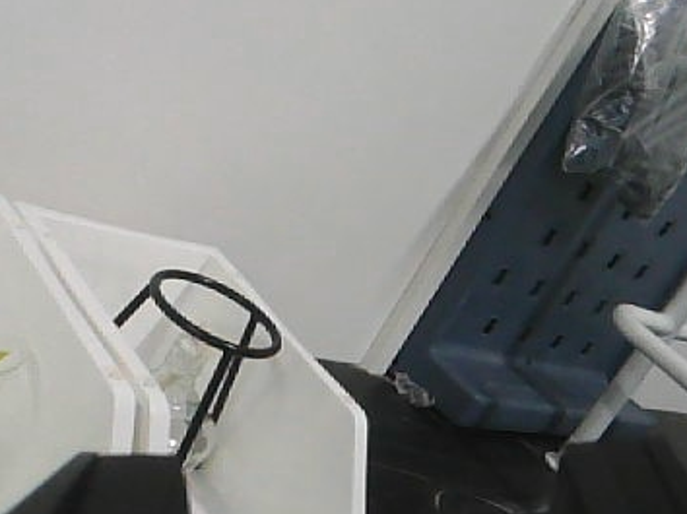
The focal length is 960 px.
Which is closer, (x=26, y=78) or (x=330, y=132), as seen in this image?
(x=26, y=78)

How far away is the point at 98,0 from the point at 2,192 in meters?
0.144

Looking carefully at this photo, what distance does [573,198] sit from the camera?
93.0 centimetres

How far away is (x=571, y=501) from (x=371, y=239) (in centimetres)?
78.3

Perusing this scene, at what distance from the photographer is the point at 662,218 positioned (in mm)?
1025

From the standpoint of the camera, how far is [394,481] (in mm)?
773

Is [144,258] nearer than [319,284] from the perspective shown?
Yes

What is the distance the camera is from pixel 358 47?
0.760m

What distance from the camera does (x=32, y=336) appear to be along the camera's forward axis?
0.464m

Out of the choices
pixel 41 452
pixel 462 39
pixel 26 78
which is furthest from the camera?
pixel 462 39

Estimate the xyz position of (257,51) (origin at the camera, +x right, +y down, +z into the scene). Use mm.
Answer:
(-63, -151, 711)

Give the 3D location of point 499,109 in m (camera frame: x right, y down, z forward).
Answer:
(0.142, -0.134, 0.871)

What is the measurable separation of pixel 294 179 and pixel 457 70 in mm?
172

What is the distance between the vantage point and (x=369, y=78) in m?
0.783

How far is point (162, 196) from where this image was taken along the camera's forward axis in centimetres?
73.6

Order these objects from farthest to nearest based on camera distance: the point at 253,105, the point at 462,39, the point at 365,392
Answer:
the point at 365,392, the point at 462,39, the point at 253,105

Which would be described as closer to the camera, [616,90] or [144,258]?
[144,258]

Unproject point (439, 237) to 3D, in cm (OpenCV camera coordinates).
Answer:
(9.0, -1.8, 89.5)

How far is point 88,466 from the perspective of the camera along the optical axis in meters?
0.107

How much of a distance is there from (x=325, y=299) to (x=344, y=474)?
0.367 meters

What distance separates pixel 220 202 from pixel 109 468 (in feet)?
2.205

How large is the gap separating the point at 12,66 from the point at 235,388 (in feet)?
0.805

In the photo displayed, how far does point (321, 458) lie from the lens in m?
0.550
